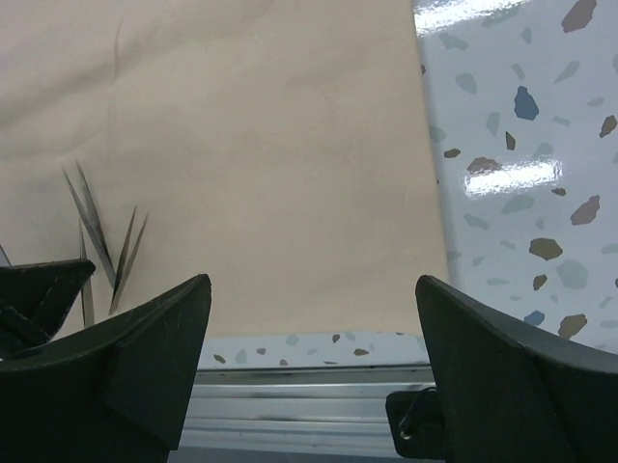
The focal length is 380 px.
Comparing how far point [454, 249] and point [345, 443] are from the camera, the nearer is point [454, 249].
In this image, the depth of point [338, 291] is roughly 12.4 inches.
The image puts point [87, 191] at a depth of 13.6 inches.
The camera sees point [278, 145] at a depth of 11.1 inches.
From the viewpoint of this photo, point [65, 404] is 2.5 inches away.
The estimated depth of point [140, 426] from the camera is 3.5 inches.
